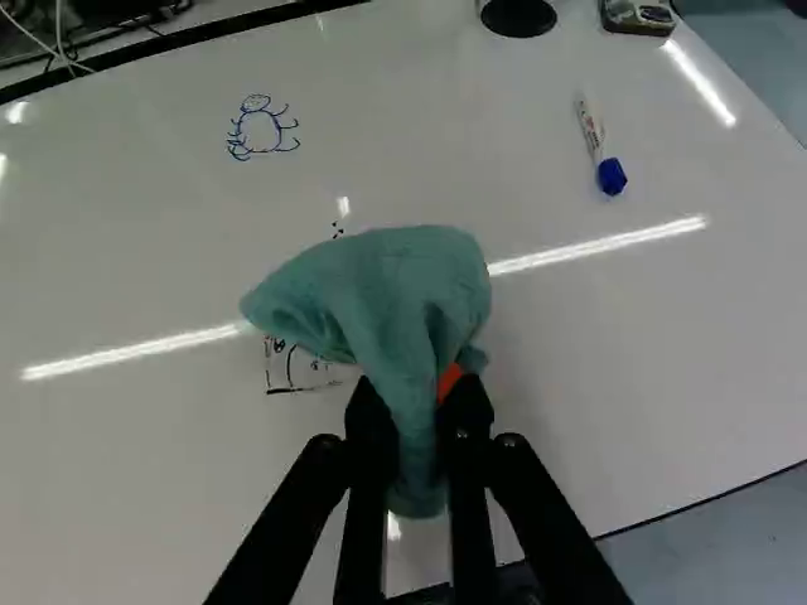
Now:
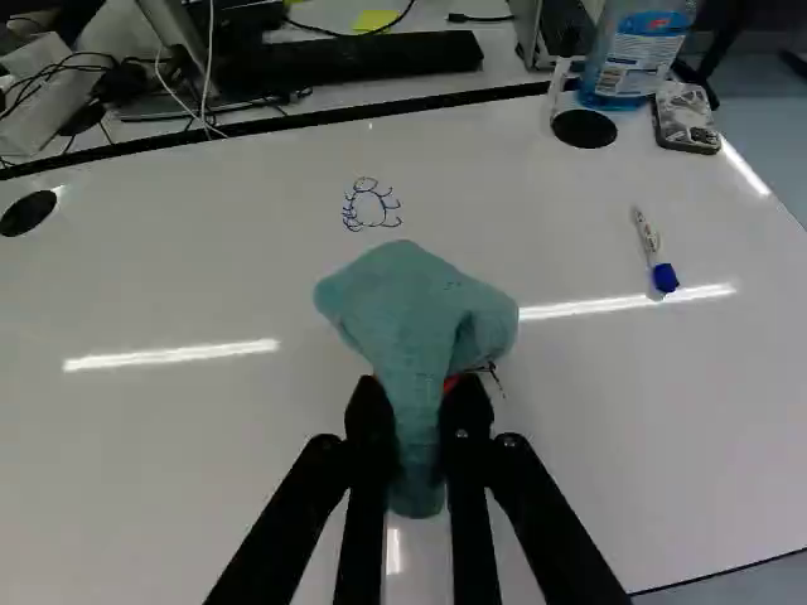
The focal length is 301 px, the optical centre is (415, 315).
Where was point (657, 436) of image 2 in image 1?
[602, 358]
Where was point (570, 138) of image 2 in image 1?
[502, 27]
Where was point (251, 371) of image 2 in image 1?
[120, 340]
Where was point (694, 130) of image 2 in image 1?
[643, 8]
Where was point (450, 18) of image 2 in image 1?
out of view
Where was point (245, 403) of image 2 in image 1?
[114, 379]
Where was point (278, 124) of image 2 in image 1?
[151, 47]
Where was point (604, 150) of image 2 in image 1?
[542, 39]
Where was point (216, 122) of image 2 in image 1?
[78, 57]
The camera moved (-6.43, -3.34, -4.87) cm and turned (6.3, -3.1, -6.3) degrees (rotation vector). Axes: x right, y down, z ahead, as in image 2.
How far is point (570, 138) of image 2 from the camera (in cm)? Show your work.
In image 1: (502, 27)
Lens distortion: too large to triangulate
Estimated depth ≈ 42.1 cm
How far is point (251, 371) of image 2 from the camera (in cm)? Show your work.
In image 1: (120, 340)
Lens distortion: small
With the camera's turn undone = (120, 340) rotated by (-6.3, 3.1, 6.3) degrees = (145, 341)
Parallax in x = 145 − 251 = -106 px
Pixels from centre = 145 − 415 = -270 px
Depth = (focal length × move right − pixels from centre × move ahead) / parallax = (301 × (-6.43) − (-270) × (-4.87)) / (-106) = (-1935.43 − 1314.9) / (-106) = -3250.33 / (-106) = 30.7 cm
